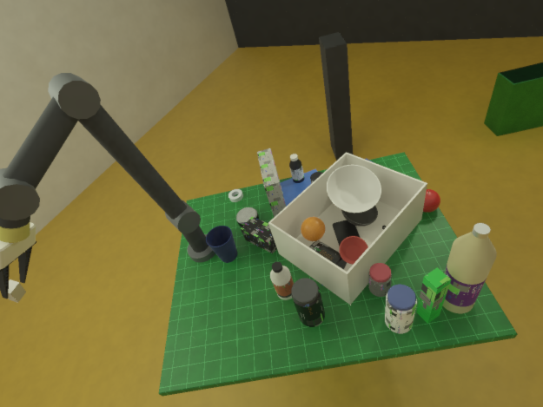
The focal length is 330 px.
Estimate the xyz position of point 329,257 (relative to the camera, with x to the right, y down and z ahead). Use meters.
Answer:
(0.178, 0.165, 1.000)

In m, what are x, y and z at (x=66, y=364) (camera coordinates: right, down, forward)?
(-1.151, 0.909, 1.849)

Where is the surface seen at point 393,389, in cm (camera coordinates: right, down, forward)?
(53.0, 80.9, 142.6)

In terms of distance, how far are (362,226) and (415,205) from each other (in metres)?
0.201

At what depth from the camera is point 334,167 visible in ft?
3.787

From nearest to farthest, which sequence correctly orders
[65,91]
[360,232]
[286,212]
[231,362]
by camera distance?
[65,91] → [231,362] → [286,212] → [360,232]

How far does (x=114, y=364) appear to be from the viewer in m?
1.787

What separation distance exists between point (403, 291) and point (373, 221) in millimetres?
340

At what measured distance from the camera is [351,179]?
1.102m

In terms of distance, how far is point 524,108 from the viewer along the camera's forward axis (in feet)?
7.162

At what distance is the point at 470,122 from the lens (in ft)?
8.201

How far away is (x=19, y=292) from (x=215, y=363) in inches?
21.46

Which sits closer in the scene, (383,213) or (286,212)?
(286,212)

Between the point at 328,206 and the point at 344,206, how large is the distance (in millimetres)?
173

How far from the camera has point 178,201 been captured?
3.349ft

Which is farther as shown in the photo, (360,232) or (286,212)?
(360,232)

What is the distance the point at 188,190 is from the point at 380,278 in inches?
81.30

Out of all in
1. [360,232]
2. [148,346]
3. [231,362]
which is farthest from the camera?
[148,346]

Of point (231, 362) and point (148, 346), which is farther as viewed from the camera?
point (148, 346)

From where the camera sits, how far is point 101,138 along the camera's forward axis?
2.597 ft

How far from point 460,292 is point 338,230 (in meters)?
0.426

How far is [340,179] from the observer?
43.18 inches

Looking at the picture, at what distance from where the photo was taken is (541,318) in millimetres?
1485
